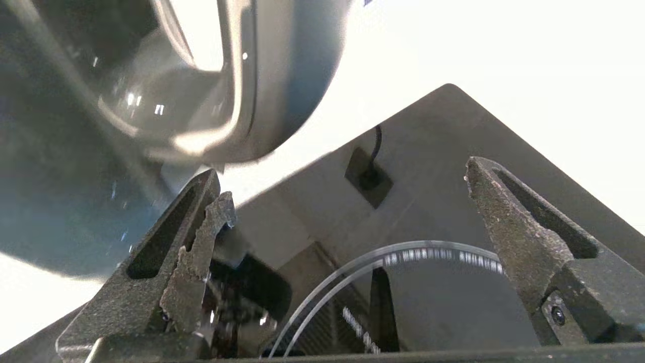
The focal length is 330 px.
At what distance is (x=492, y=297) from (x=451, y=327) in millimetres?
28

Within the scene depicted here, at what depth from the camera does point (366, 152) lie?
7.61 inches

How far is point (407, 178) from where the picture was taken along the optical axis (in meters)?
0.186

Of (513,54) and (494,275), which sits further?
(513,54)

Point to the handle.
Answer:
(242, 101)

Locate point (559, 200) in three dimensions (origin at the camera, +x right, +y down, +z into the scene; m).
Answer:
(0.140, 0.010, 0.193)

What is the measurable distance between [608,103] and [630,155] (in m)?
0.037

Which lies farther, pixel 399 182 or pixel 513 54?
pixel 513 54

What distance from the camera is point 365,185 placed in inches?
7.17

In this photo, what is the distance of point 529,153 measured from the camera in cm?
20.7

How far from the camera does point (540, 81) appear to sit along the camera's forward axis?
22.6 cm

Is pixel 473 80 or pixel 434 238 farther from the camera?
pixel 473 80

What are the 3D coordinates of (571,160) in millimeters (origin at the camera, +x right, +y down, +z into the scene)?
(160, -15, 210)

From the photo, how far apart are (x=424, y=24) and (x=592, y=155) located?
0.153m

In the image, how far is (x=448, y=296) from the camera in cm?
15.7

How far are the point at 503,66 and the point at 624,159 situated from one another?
9.8cm

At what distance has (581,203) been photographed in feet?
0.635

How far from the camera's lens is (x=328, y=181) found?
0.187 meters
